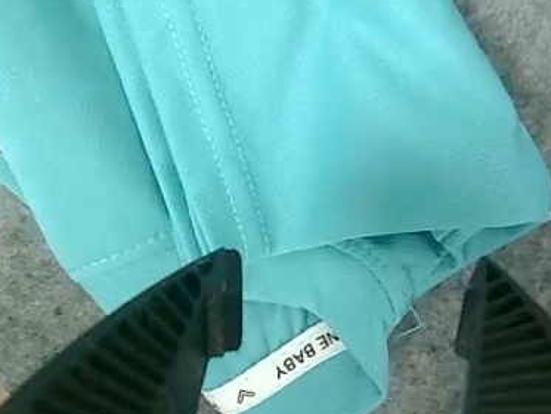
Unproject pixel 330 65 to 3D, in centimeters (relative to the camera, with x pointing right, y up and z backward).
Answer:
(1.4, 3.5, -16.5)

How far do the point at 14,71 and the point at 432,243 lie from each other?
0.375 feet

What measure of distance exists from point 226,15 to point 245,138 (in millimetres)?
31

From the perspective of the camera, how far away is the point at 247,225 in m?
0.174

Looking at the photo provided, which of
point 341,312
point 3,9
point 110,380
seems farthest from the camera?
point 341,312

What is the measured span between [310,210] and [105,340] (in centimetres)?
8.3

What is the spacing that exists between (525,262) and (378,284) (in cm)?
5.5

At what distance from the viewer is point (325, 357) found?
0.181 m

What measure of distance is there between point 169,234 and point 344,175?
4.9 cm

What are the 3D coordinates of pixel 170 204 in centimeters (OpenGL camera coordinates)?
(-2.7, 0.1, -17.3)

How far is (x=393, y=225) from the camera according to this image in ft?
0.561

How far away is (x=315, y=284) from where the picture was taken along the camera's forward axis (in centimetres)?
17.6

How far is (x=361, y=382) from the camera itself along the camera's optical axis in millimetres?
185

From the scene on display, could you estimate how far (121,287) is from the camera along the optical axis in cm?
18.0

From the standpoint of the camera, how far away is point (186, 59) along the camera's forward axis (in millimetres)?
164

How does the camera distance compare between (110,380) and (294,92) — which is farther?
(294,92)

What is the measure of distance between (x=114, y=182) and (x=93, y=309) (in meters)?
0.051

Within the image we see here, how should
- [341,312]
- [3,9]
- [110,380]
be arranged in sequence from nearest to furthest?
[110,380], [3,9], [341,312]

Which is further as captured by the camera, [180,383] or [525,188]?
[525,188]

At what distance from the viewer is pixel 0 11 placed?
153mm

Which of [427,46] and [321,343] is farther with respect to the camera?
[321,343]

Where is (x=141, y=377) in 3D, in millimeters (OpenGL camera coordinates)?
(-19, -24, -98)

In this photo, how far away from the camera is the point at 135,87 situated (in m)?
0.166
